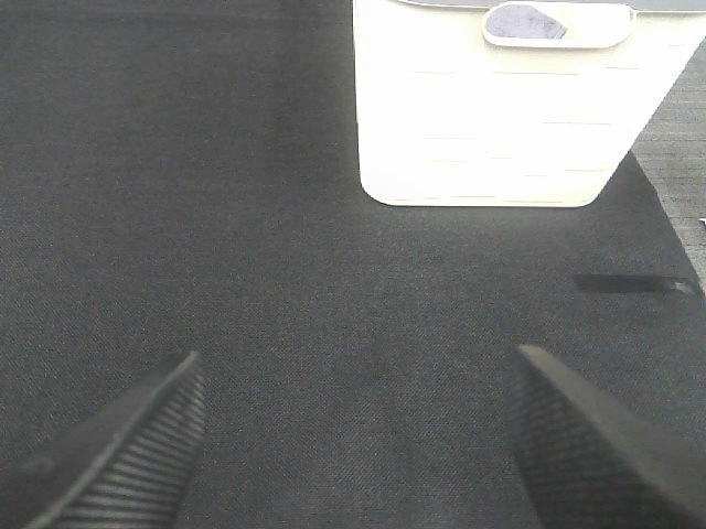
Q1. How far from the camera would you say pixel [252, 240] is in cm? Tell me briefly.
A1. The range from the camera to pixel [252, 240] is 45.2cm.

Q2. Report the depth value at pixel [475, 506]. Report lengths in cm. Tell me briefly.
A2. The z-distance from the camera to pixel [475, 506] is 33.2cm.

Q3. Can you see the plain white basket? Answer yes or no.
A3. yes

